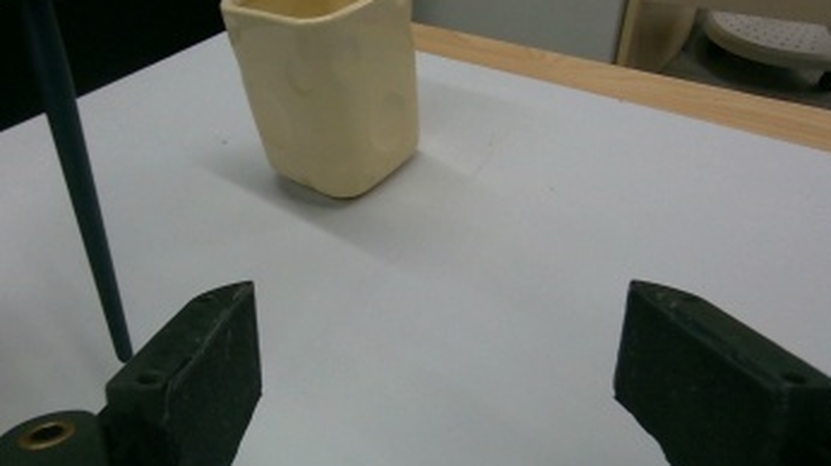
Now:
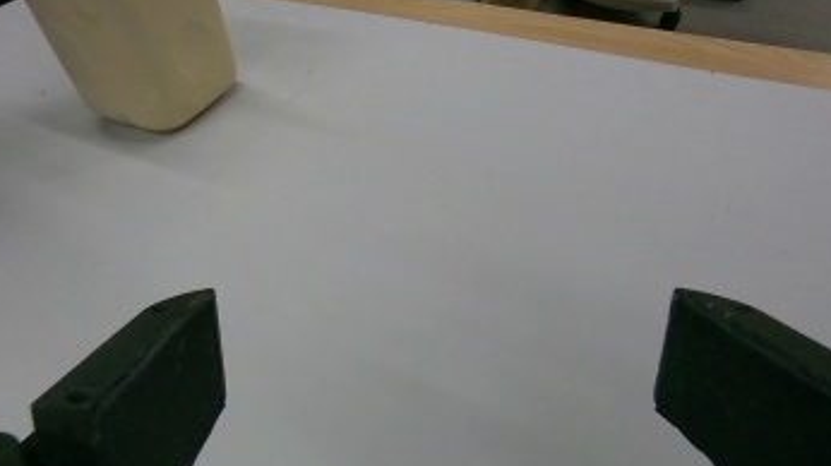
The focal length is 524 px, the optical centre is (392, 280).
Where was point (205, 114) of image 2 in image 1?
[382, 181]
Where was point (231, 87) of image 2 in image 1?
[411, 156]
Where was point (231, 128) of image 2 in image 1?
[410, 201]
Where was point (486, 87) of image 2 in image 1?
[692, 185]
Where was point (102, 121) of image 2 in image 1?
[281, 178]
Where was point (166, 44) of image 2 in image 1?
[365, 117]
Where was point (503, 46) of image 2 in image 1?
[706, 136]
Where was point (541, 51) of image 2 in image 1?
[754, 146]
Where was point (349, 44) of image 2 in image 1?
[530, 117]
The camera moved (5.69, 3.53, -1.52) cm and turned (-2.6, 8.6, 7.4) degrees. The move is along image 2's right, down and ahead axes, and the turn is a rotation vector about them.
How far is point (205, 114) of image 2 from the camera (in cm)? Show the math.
Same point in image 1: (382, 181)
Lens distortion: small
With the camera's turn undone = (382, 181) rotated by (2.6, -8.6, -7.4) degrees = (288, 162)
Shift in x = 288 − 205 = 83 px
Pixels from centre = 288 − 392 = -104 px
Depth = (focal length × move right − pixels from centre × move ahead) / shift = (524 × 5.69 − (-104) × (-1.52)) / 83 = (2981.56 − 158.08) / 83 = 2823.48 / 83 = 34.0 cm
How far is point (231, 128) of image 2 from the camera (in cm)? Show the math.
Same point in image 1: (410, 201)
Lens distortion: small
With the camera's turn undone = (410, 201) rotated by (2.6, -8.6, -7.4) degrees = (319, 179)
Shift in x = 319 − 231 = 88 px
Pixels from centre = 319 − 392 = -73 px
Depth = (focal length × move right − pixels from centre × move ahead) / shift = (524 × 5.69 − (-73) × (-1.52)) / 88 = (2981.56 − 110.96) / 88 = 2870.6 / 88 = 32.6 cm
